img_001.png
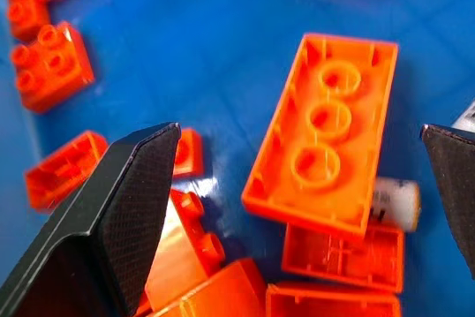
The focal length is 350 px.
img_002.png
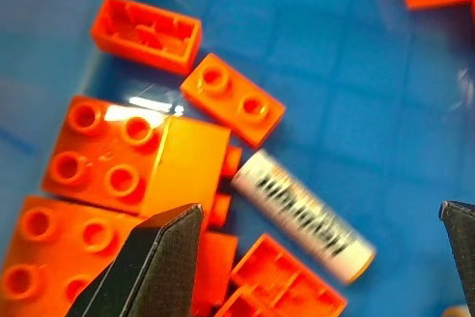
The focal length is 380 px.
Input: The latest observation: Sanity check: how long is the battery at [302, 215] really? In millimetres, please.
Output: 49mm.
